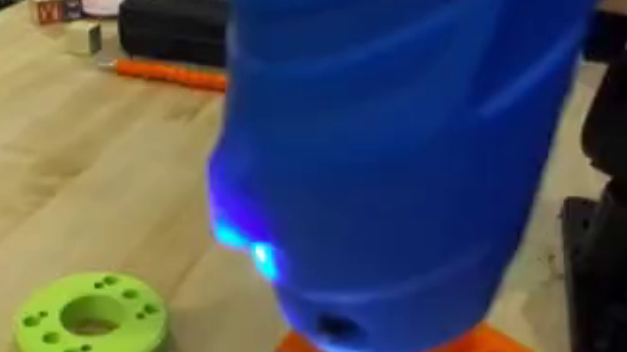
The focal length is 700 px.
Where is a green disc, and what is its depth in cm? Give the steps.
Location: (95, 318)
Edge pixels: (16, 332), (168, 332)
Size in pixels = 168 − 16 = 152 px
True size ≈ 8.4 cm
Distance = focal length × true size / size in pixels = 700 × 8.4 / 152 = 38.7 cm
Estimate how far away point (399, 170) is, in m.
0.10
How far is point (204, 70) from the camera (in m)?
0.78
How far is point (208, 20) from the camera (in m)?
0.77
